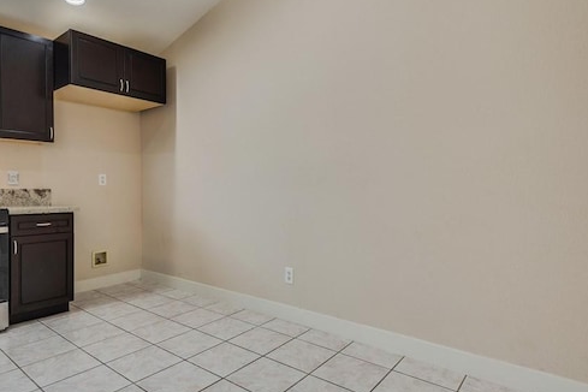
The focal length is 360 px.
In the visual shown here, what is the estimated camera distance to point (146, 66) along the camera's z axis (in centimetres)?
337

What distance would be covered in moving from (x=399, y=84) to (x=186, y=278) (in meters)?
2.57

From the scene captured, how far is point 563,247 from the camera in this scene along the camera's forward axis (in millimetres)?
1772

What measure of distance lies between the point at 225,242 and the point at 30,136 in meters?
1.81

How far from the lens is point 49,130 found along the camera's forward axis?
9.75ft

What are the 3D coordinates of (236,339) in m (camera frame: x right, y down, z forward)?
(-0.39, 0.95, 2.39)

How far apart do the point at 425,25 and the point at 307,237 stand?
1544mm

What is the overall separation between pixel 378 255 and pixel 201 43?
2.47 m

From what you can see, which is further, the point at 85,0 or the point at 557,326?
the point at 85,0

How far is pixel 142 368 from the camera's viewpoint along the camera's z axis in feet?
6.47

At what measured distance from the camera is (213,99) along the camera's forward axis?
3189 mm

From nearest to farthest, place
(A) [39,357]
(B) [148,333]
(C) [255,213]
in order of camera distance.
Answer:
(A) [39,357] < (B) [148,333] < (C) [255,213]

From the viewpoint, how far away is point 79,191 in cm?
340

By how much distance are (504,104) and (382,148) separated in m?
0.67

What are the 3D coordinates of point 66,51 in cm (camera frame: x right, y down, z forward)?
(-187, -119, 285)

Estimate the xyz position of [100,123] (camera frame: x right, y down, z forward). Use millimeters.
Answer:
(-1969, -738, 3551)

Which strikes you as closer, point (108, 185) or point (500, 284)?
point (500, 284)

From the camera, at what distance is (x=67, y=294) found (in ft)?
9.29

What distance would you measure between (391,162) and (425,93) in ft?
1.46

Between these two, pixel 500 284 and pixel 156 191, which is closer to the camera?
pixel 500 284

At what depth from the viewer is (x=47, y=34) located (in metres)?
3.01

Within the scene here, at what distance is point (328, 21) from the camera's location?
8.16 ft

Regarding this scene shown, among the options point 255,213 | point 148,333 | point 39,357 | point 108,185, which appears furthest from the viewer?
point 108,185
